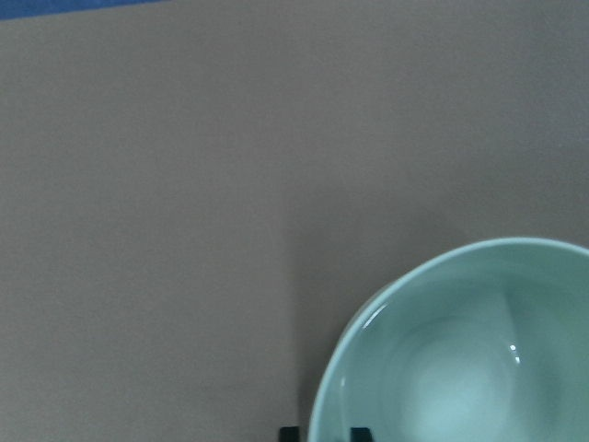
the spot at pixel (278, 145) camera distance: 163 mm.
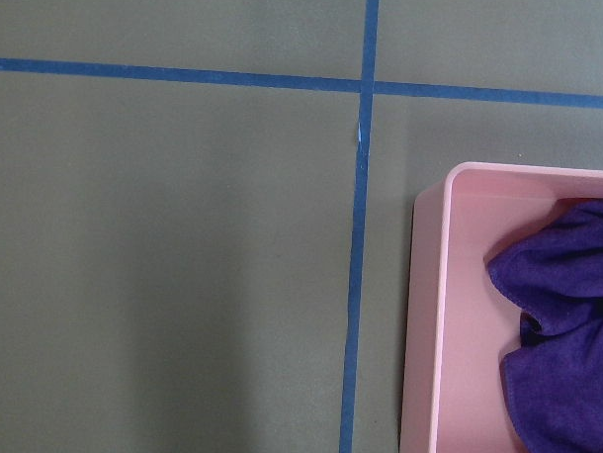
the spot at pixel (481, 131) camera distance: 367 mm.
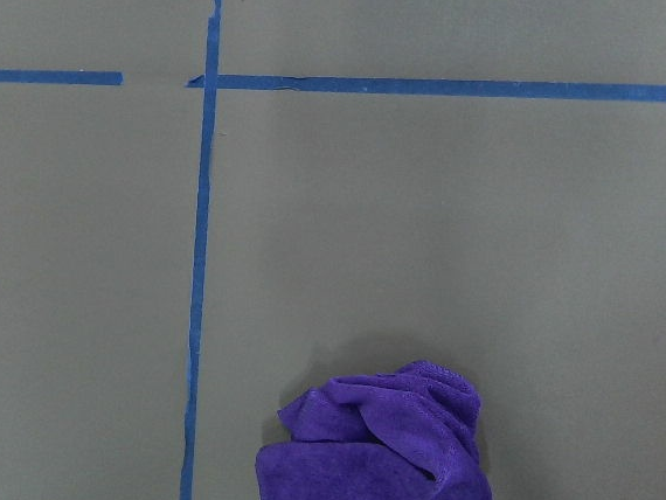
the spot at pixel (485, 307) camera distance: 360 mm.
